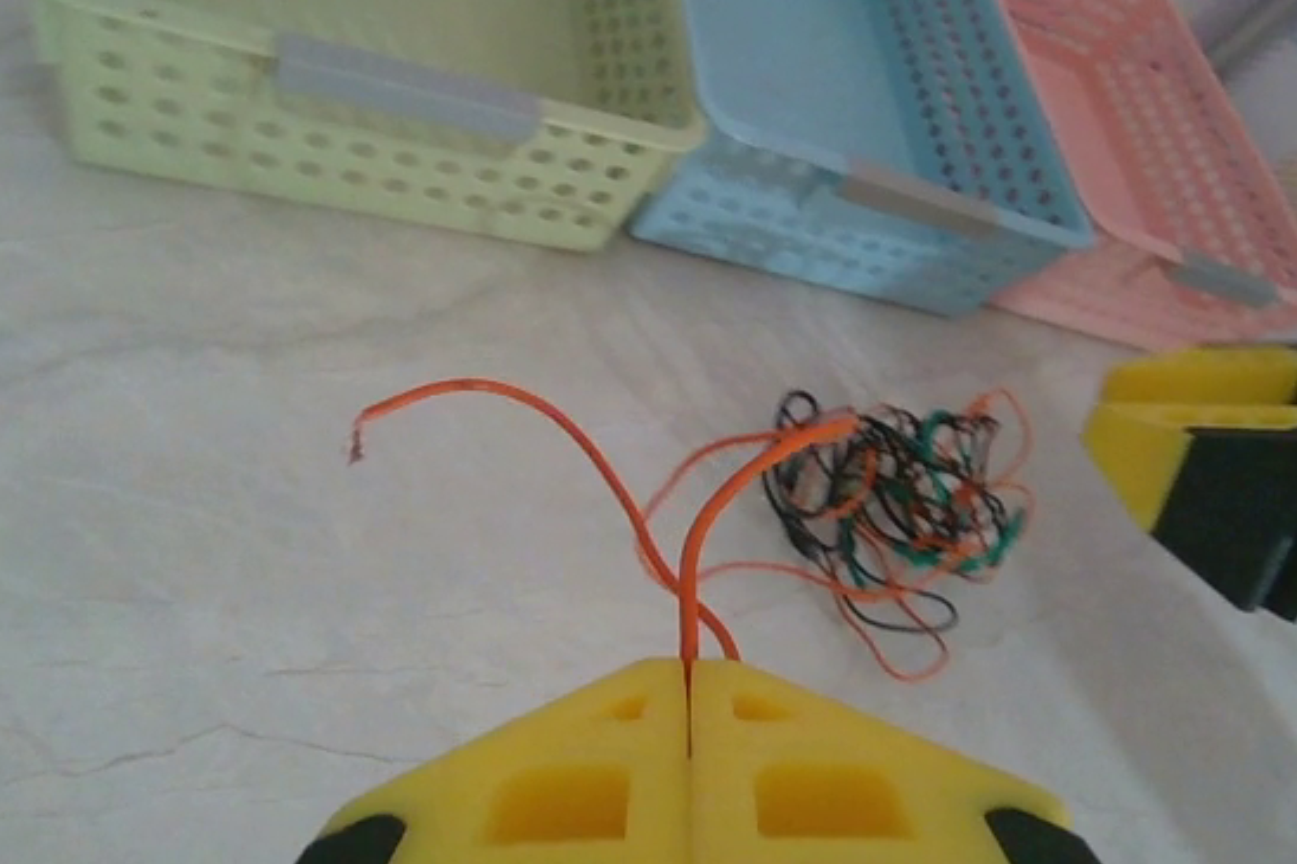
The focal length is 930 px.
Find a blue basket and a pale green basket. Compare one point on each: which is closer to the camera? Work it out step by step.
Blue basket: at (893, 192), depth ≈ 36.5 cm
Pale green basket: at (394, 3), depth ≈ 40.6 cm
Comparison: 36.5 < 40.6
Closer to the camera: blue basket
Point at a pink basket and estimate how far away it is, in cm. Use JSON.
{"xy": [1186, 209], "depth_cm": 61.0}
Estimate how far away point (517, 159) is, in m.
0.323
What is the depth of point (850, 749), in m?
0.072
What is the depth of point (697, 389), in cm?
37.8
